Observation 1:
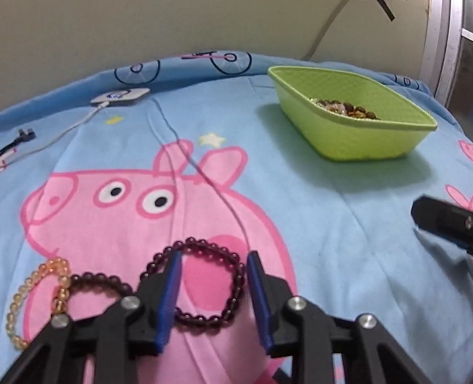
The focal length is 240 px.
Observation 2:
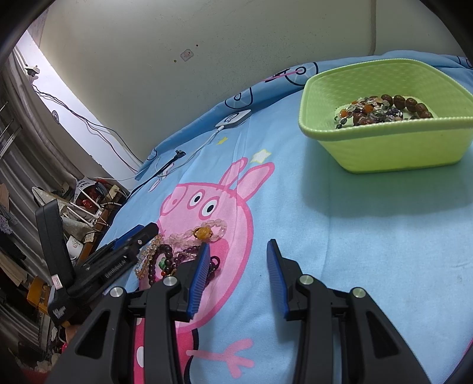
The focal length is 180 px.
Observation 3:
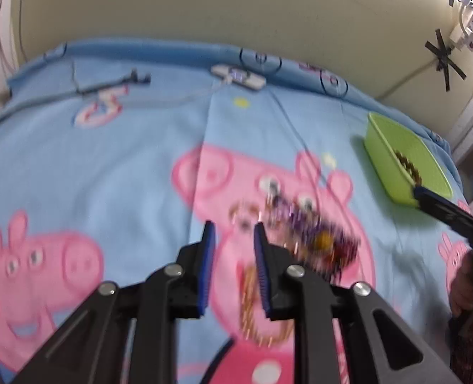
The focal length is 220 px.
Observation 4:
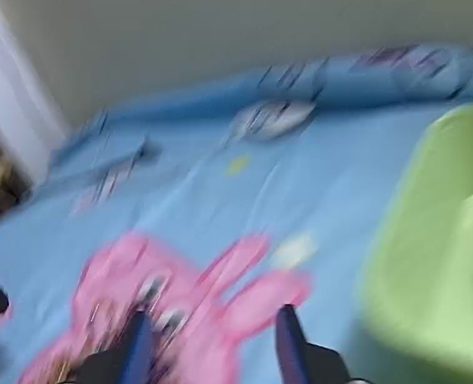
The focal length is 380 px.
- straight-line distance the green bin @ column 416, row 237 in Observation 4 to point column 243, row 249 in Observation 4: 13 cm
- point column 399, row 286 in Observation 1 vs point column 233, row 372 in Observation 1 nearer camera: point column 233, row 372 in Observation 1
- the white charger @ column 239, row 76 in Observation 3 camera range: 35 cm
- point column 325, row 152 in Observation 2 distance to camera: 16 cm
